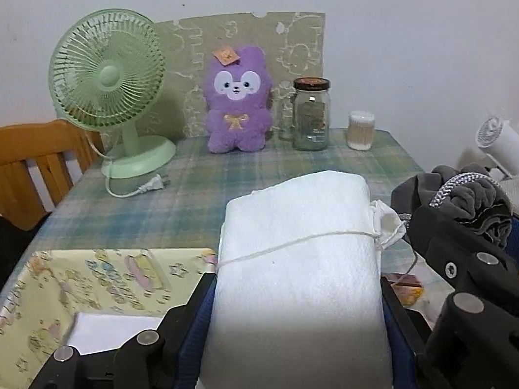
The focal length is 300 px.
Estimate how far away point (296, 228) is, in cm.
11.1
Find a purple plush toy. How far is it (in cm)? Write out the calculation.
Pixel: (235, 90)
Endpoints: (206, 101), (267, 98)
Apparent size = √((267 − 206)² + (101 − 98)²) = 61 px
Real size ≈ 12.4 cm
Depth = focal length × real size ÷ apparent size = 300 × 12.4 ÷ 61 = 61.0 cm
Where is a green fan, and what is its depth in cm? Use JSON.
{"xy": [107, 61], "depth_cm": 38.0}
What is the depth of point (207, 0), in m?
0.52
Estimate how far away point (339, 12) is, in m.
0.56
